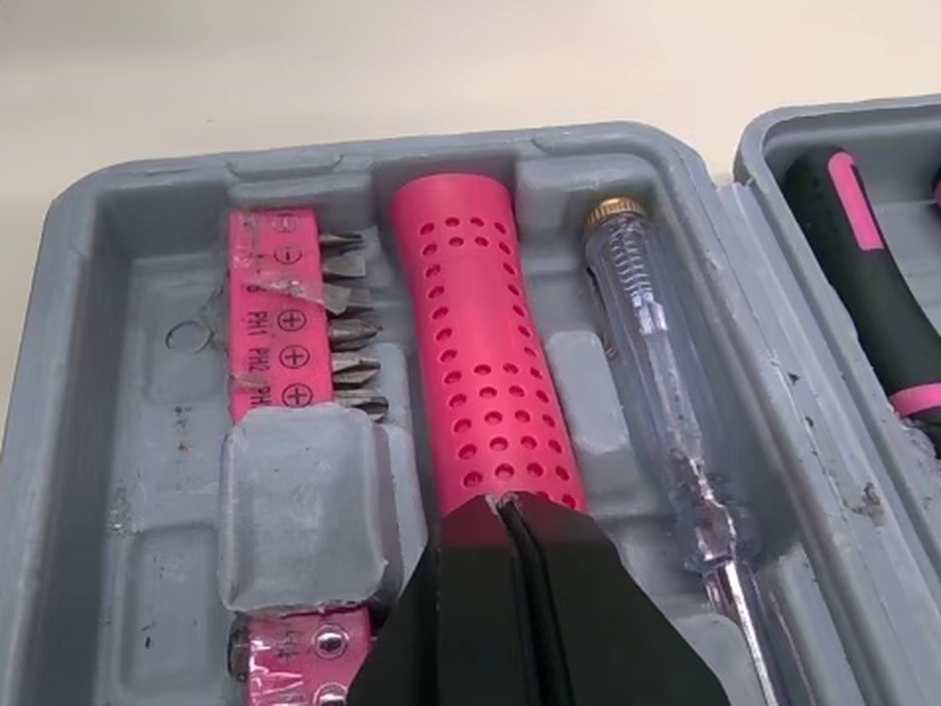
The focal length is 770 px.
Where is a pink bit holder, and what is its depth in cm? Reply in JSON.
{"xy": [494, 413], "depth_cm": 11.6}
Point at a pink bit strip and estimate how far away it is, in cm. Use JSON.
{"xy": [845, 178], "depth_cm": 14.2}
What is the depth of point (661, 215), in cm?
14.0
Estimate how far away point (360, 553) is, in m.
0.105
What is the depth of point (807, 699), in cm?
9.8
